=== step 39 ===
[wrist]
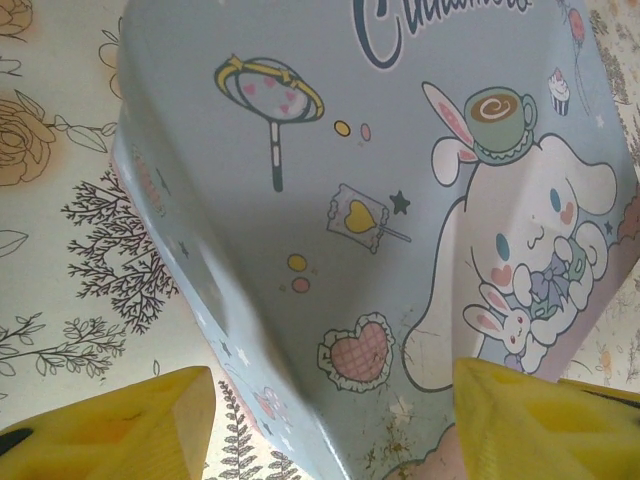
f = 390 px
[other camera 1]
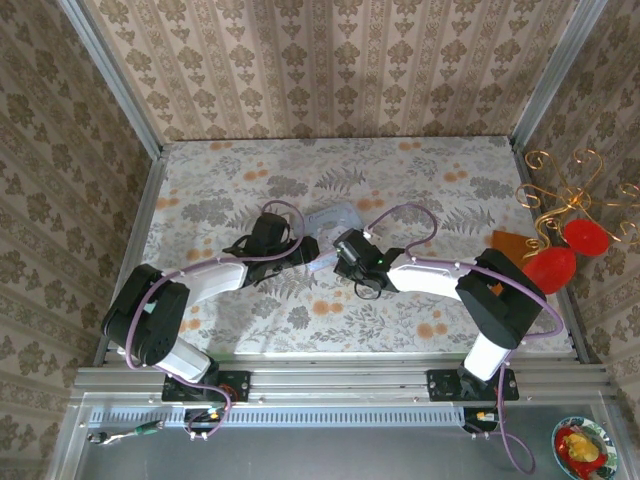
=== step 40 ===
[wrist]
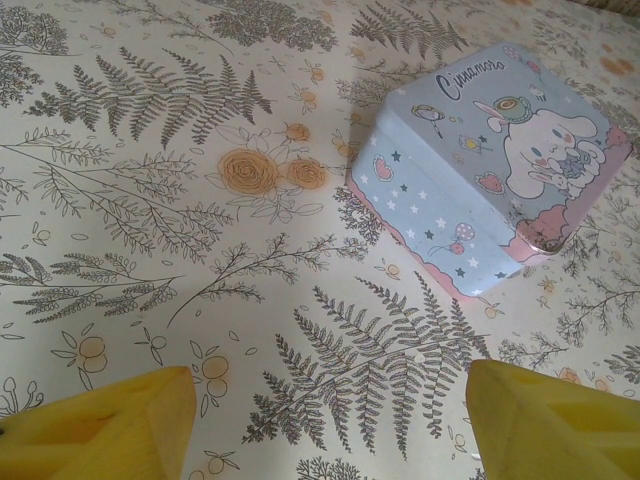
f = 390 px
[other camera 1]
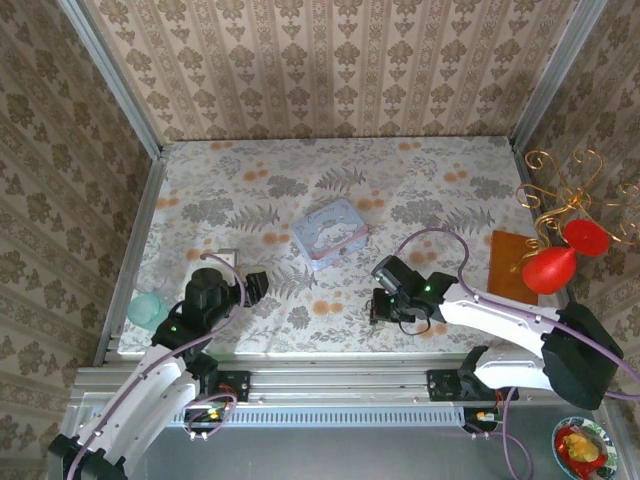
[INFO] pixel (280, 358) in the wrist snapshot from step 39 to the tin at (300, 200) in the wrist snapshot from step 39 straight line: 0.032 m
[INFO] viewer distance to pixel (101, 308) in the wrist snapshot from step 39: 0.120 m
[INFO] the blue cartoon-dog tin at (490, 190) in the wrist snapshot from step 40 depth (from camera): 0.209 m
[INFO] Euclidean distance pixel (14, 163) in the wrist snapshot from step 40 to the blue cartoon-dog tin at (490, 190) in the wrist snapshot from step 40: 0.265 m
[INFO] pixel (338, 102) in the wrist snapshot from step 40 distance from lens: 0.328 m
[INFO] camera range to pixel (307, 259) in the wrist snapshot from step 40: 0.241 m
